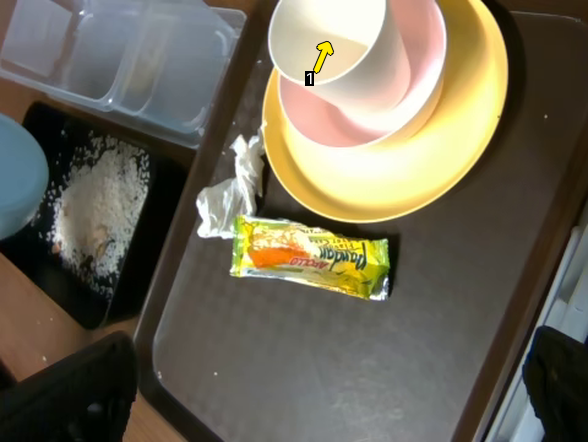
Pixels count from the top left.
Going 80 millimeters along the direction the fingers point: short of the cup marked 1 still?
Yes.
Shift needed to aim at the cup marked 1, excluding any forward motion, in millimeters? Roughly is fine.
1 millimeter to the right, 68 millimeters up.
